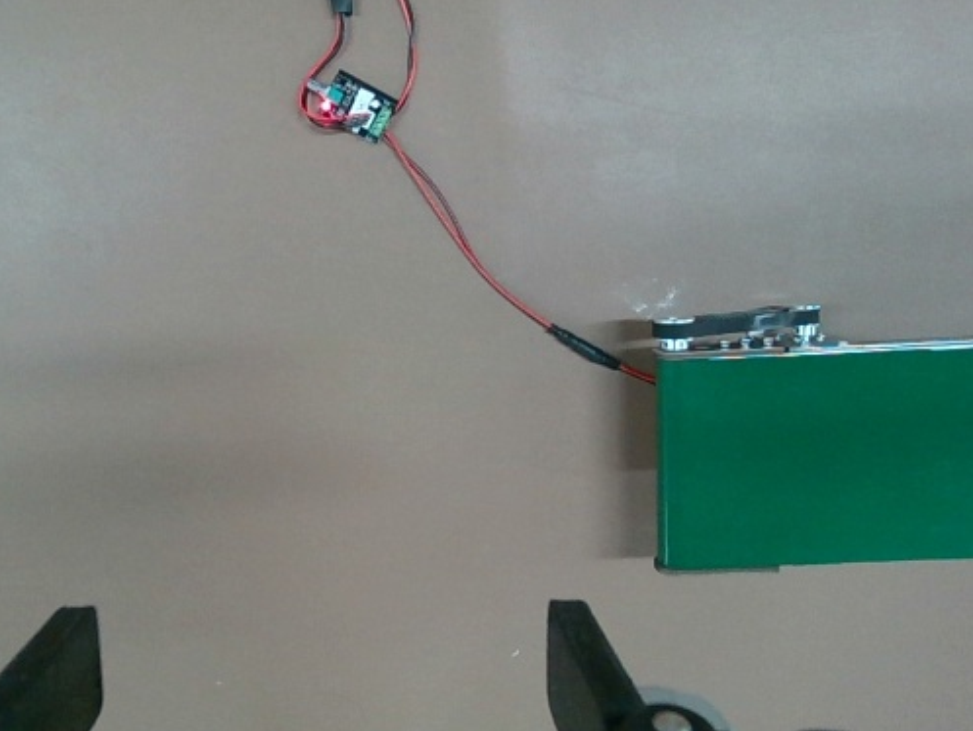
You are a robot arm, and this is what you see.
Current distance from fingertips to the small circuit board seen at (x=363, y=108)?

approx. 442 mm

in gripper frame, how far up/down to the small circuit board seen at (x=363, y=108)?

up: 190 mm

